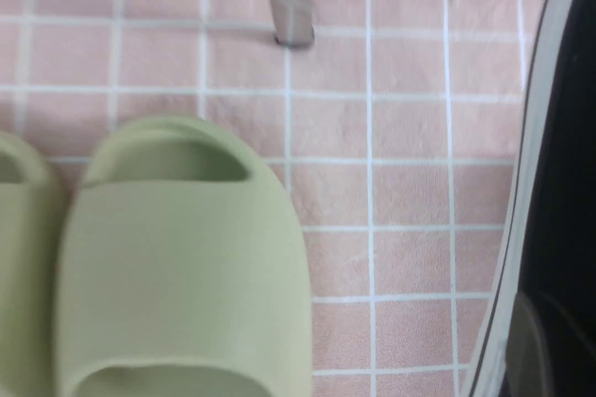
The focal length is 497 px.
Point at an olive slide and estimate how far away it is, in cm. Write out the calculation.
Location: (182, 265)
Edges: (59, 256), (306, 256)
Apparent size = 306 − 59 = 247 px
Actual size ≈ 11.2 cm
Distance from the camera = focal length × actual size ÷ apparent size = 497 × 11.2 ÷ 247 = 22.5 cm
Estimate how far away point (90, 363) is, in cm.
18.6
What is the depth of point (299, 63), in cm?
29.2
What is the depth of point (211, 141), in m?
0.257
